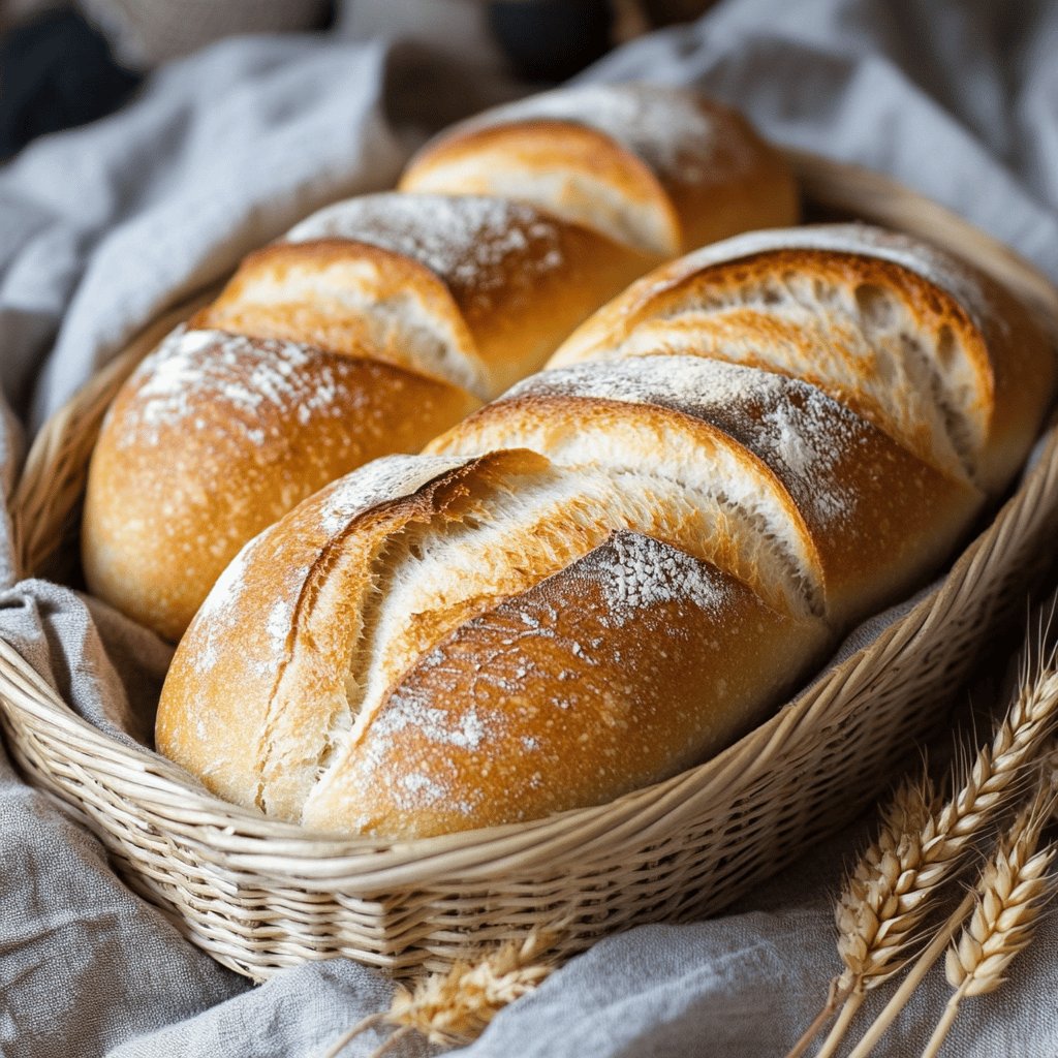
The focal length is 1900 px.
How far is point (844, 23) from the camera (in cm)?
66.9
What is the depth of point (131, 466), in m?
0.50
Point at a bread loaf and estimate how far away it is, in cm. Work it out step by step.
Location: (378, 341)
Edge pixels: (82, 536), (733, 119)
Span in pixels = √((733 - 82)² + (536 - 119)²) = 773 px
Actual span ≈ 21.0 cm
Depth = focal length × actual span / span in pixels = 1900 × 21.0 / 773 = 51.6 cm
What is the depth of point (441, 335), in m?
0.52
